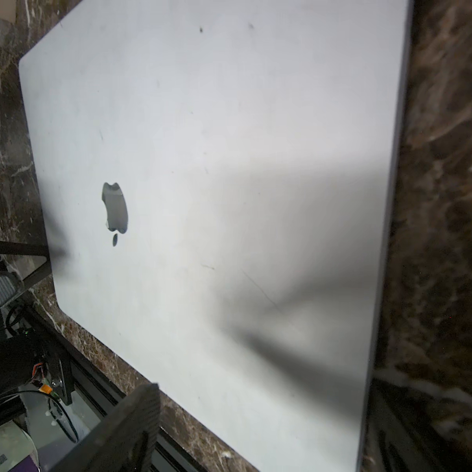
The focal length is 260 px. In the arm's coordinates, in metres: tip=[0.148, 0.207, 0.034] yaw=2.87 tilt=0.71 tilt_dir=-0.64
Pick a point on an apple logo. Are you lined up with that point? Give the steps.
Apple logo: pixel (112, 195)
Going straight down, the gripper lands at: (290, 365)
Error right in the picture ≈ -0.132 m
Error up in the picture ≈ 0.060 m
Picture right, in the arm's axes = (cos(yaw), sin(yaw)) = (cos(2.87), sin(2.87)) = (-0.963, 0.268)
Picture up, in the arm's axes = (-sin(yaw), cos(yaw)) = (-0.268, -0.963)
Move = error right × picture right + error up × picture up = -0.132 × (-0.963, 0.268) + 0.060 × (-0.268, -0.963) = (0.111, -0.093) m
Target = tip + move = (0.148, 0.207) + (0.111, -0.093) = (0.259, 0.114) m
Length of the move = √(0.111² + (-0.093)²) = 0.145 m
Lined up (within 0.02 m)? 0.145 ≥ 0.02, so no
